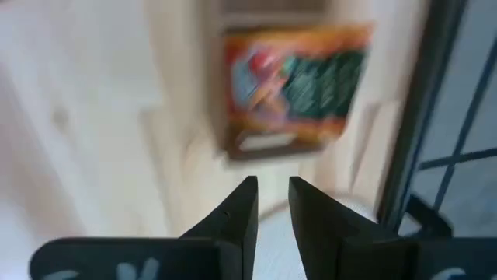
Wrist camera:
Using the camera on the wrist, should the hand be nudged up or down to point right at the orange sachet at (298, 82)? Answer: up
How far forward along the gripper's axis does the orange sachet at (298, 82) sit relative to the gripper's fingertips, in centimetres? Round it. Answer: 7cm
The orange sachet at (298, 82), left of the hand or right of it? Answer: right
